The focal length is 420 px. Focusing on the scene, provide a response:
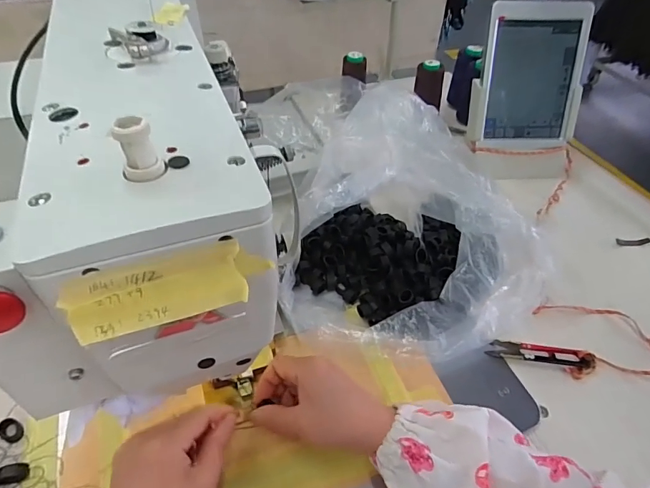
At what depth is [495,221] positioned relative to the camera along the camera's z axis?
45.0cm

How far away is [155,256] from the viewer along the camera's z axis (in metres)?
0.20

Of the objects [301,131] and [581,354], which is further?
[301,131]

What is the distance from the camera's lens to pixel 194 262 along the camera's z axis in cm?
21.3

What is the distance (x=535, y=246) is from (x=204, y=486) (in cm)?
38.4

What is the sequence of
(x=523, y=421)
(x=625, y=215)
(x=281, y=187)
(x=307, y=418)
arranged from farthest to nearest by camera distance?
1. (x=625, y=215)
2. (x=281, y=187)
3. (x=523, y=421)
4. (x=307, y=418)

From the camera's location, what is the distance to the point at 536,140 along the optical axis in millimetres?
632

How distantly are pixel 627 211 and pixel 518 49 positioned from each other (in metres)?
0.29

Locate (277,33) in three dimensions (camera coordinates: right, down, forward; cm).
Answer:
(-11.2, -50.4, 100.4)

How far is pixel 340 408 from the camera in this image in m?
0.33

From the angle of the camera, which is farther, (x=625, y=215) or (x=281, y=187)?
(x=625, y=215)

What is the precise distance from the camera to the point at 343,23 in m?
0.98

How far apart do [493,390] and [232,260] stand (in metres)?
0.32

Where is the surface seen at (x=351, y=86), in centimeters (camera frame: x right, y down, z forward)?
(4.8, -27.8, 73.1)

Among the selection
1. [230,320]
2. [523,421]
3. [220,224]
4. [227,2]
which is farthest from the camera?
[227,2]

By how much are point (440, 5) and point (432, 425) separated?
1082mm

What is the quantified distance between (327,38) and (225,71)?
0.69 m

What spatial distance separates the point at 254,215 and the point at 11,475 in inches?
12.66

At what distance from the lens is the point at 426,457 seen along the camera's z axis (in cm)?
29.6

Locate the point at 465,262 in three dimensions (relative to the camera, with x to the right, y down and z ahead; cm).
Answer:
(15.7, 2.0, 45.9)

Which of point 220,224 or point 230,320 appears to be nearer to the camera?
point 220,224

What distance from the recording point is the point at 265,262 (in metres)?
0.24

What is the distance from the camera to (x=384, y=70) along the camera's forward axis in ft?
3.37
